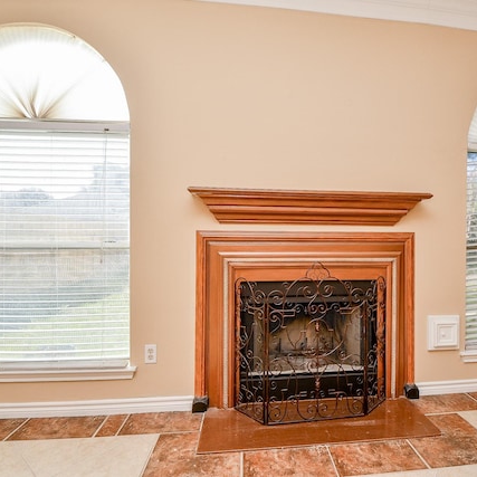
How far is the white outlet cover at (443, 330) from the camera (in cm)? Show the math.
Edges: (443, 315), (443, 350)
True span ≈ 24.1 cm
Span in pixels = 350 - 315 = 35 px
Focal length ≈ 330 px
Distance from the camera = focal length × true span / span in pixels = 330 × 24.1 / 35 = 227.2 cm
